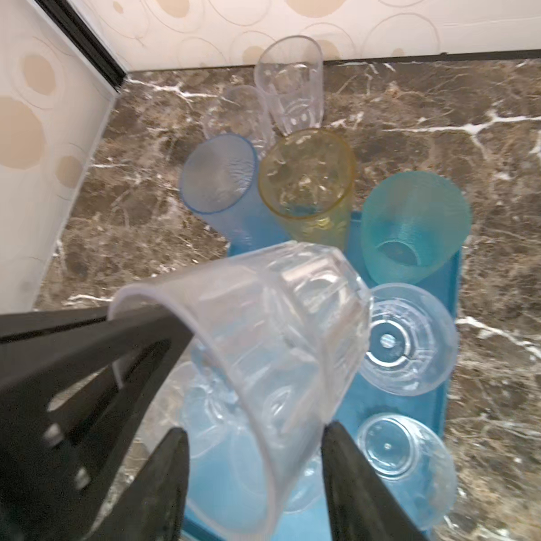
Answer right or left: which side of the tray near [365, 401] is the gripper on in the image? left
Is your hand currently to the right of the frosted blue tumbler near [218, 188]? yes
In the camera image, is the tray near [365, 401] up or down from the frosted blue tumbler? down
